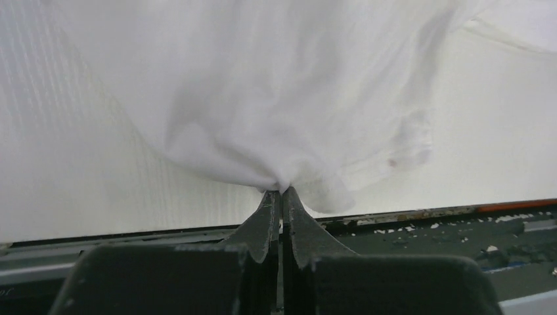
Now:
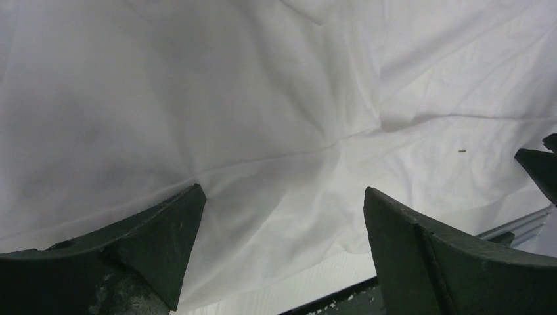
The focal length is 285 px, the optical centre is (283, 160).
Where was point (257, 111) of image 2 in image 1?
out of view
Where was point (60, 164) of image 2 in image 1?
out of view
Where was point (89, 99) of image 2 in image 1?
out of view
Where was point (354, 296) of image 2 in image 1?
[440, 225]
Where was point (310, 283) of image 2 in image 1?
[380, 184]
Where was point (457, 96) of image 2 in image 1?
out of view
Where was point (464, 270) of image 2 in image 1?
on the gripper
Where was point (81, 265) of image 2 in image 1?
on the gripper
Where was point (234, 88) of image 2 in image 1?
out of view
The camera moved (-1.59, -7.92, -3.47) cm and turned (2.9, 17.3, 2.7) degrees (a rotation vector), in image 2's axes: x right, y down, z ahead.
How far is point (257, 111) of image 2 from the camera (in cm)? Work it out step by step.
Same point in image 1: out of view, so can't triangulate
Estimated depth ~ 15.4 cm
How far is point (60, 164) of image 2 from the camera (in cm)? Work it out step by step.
Same point in image 1: out of view, so can't triangulate
Estimated depth ~ 11.6 cm
